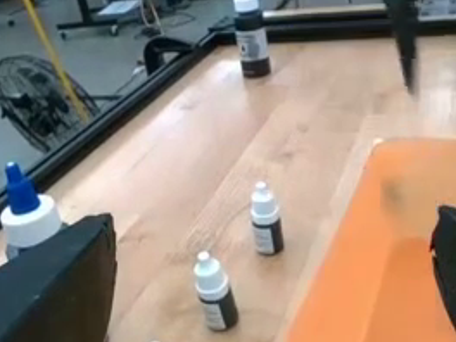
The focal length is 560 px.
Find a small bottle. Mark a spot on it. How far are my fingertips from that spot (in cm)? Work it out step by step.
Where the fingertips would meet: at (270, 224), depth ≈ 11.0 cm
Small bottle: at (211, 282), depth ≈ 29.9 cm
Forward = object depth - fingertip depth = 29.9 - 11.0 = 18.9 cm
Right of the fingertips ≈ -1.4 cm
Down from the fingertips ≈ 6.4 cm
Distance = √(forward² + right² + down²) = √(18.9² + (-1.4)² + 6.4²) = 20.0 cm
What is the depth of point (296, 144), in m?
0.500
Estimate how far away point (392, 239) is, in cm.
35.7
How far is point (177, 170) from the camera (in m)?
0.495
